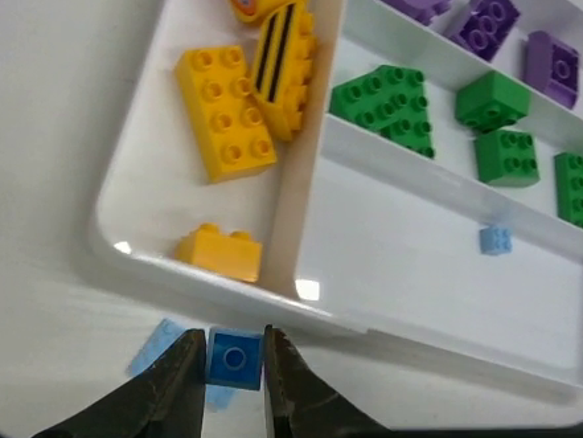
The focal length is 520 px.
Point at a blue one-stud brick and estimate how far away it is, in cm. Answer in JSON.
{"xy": [234, 359], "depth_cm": 15.3}
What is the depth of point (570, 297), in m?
0.370
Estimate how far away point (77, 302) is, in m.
0.238
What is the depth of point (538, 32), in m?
0.370
